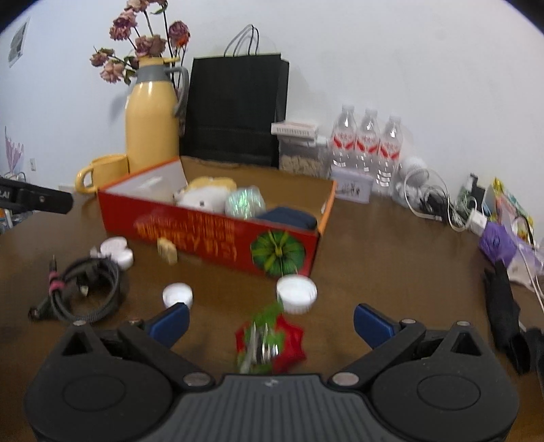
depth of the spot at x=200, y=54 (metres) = 0.589
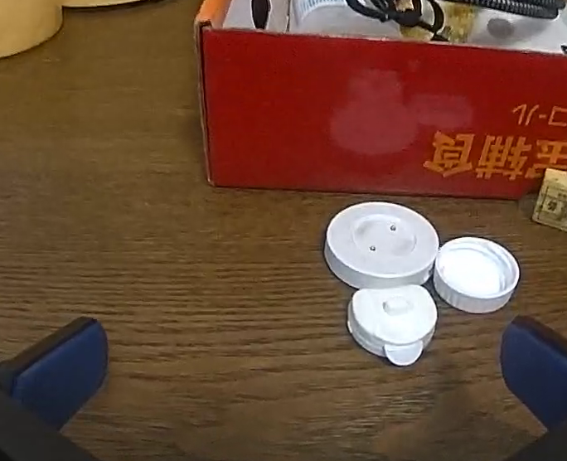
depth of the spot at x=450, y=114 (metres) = 0.221
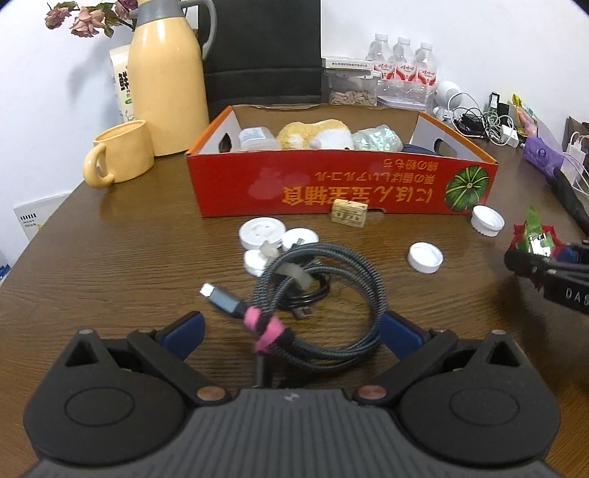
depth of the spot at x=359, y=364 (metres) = 0.155
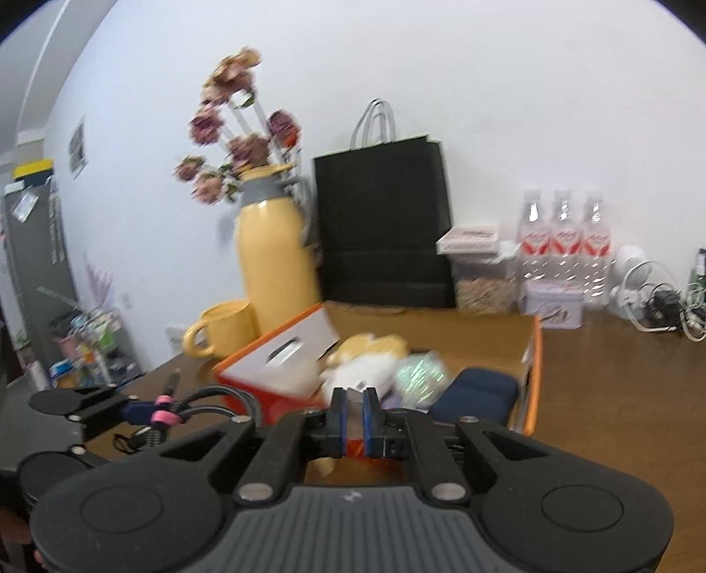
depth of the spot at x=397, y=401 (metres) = 0.331
